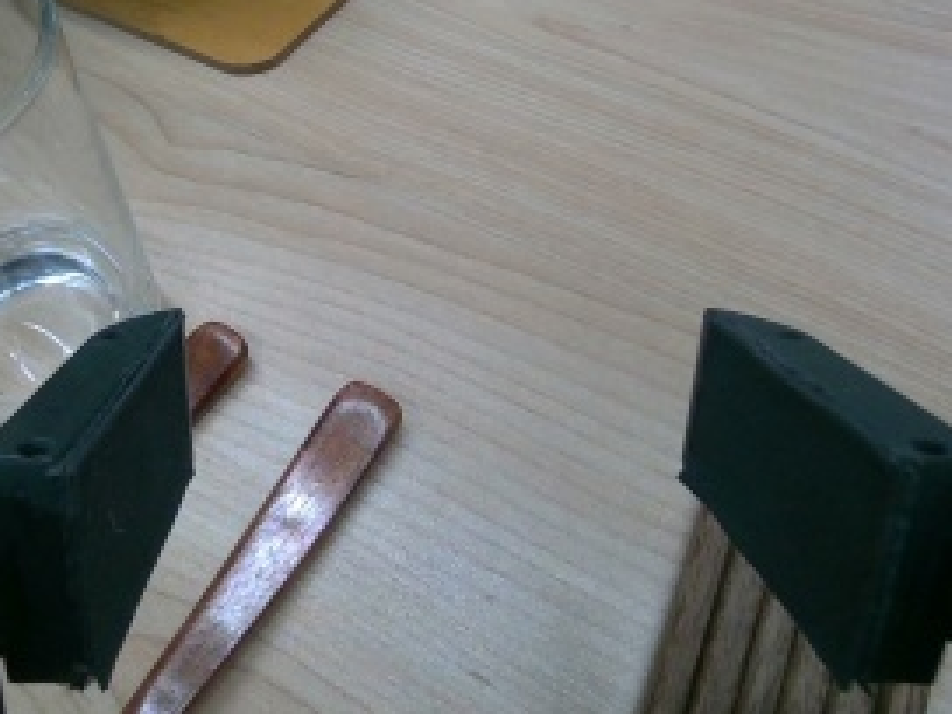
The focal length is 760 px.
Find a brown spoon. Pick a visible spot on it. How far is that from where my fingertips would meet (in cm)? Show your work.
Where the fingertips would meet: pixel (435, 352), depth ≈ 11.2 cm
Brown spoon: pixel (355, 428), depth ≈ 16.6 cm
Forward = object depth - fingertip depth = 16.6 - 11.2 = 5.4 cm
Right of the fingertips ≈ -1.3 cm
Down from the fingertips ≈ 2.0 cm
Total distance = sqrt(forward^2 + right^2 + down^2) = sqrt(5.4^2 + (-1.3)^2 + 2.0^2) = 5.9 cm
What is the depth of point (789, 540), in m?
0.080
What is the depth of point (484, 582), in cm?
15.3
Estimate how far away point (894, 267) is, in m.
0.190
